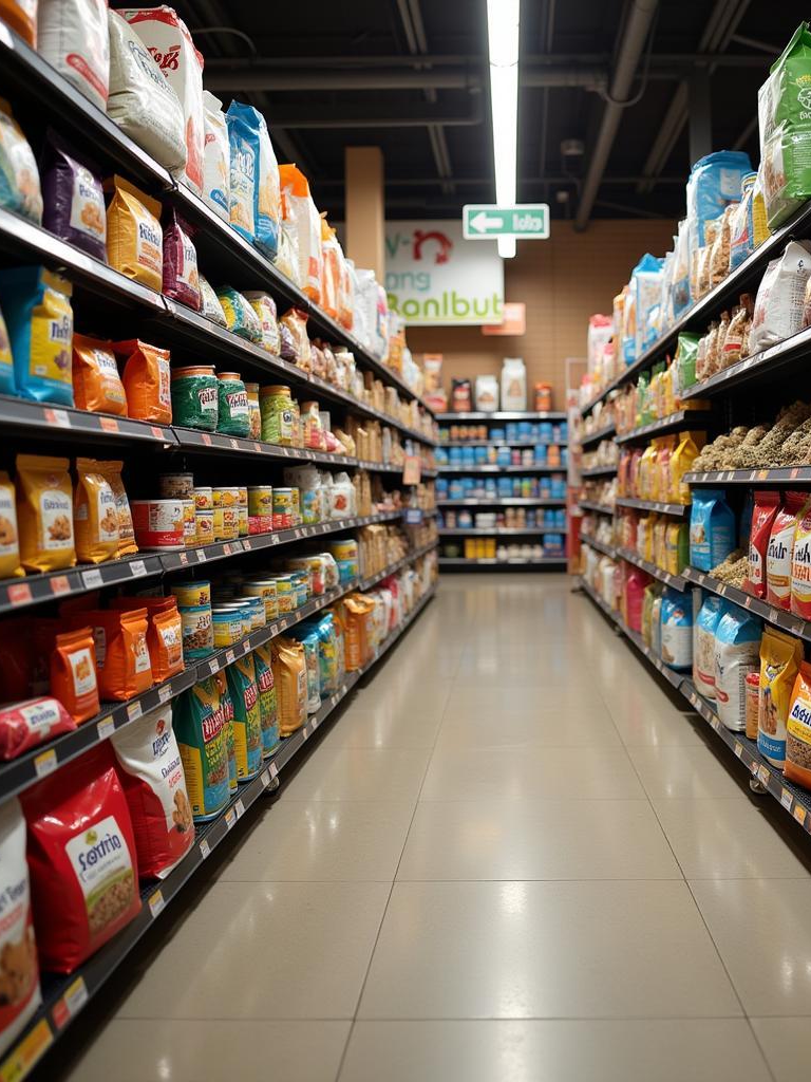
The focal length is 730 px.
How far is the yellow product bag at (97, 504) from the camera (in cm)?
172.5
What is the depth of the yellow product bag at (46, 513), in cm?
152.8
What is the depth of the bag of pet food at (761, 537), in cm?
266.6
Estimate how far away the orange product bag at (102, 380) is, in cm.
171.6
